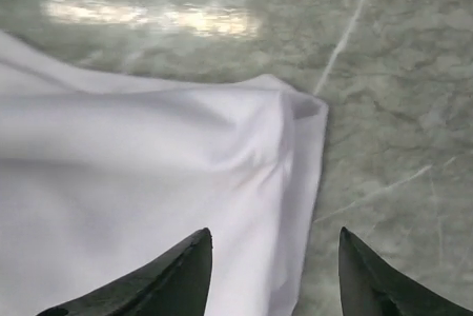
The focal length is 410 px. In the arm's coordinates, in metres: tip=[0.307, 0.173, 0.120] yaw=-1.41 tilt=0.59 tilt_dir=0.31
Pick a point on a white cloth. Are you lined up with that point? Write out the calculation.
White cloth: pixel (96, 204)
Spot straight below the gripper: (300, 165)
Offset right in the image ~ -0.127 m
Offset up in the image ~ -0.024 m
Image right, in the arm's axes = (cos(yaw), sin(yaw)) = (cos(-1.41), sin(-1.41)) = (0.160, -0.987)
Image up, in the arm's axes = (-sin(yaw), cos(yaw)) = (0.987, 0.160)
Move = offset right * image right + offset up * image up = -0.127 * (0.160, -0.987) + (-0.024) * (0.987, 0.160) = (-0.044, 0.122) m
Goal = tip + move = (0.307, 0.173) + (-0.044, 0.122) = (0.263, 0.295) m
Distance to move = sqrt((-0.044)**2 + 0.122**2) = 0.130 m
Lined up (within 0.02 m)? 0.130 >= 0.02, so no
